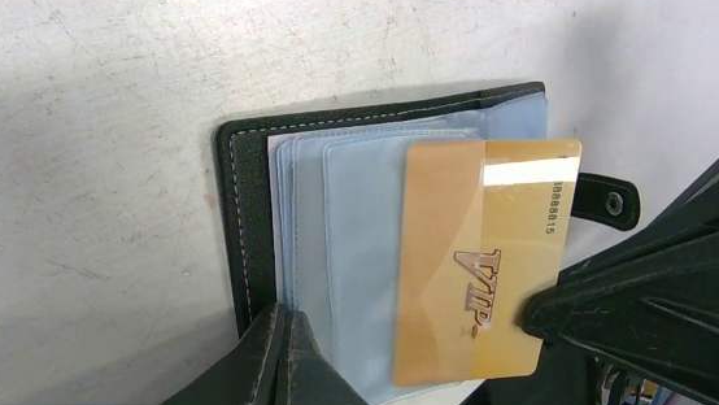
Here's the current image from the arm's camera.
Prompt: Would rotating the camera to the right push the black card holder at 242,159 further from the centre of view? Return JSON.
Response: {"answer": "yes"}

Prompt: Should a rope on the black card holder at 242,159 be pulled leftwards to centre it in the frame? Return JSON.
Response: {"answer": "no"}

